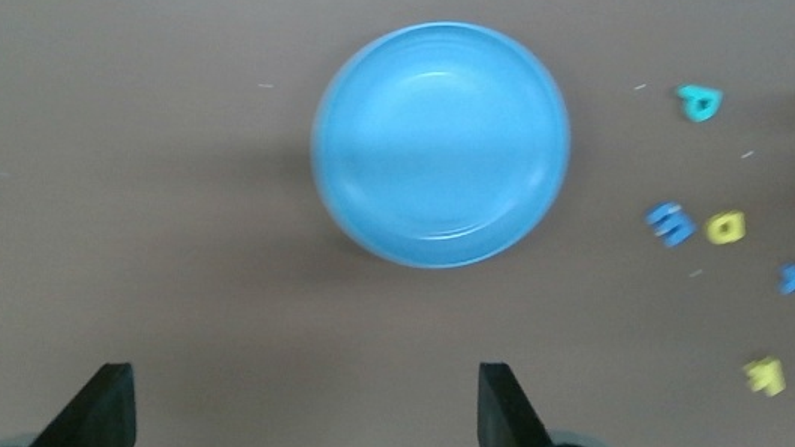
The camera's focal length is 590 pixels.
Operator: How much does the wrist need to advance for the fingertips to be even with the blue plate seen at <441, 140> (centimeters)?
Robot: 31.9
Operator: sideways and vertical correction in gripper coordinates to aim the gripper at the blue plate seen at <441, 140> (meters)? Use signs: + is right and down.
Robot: +0.089, -0.047
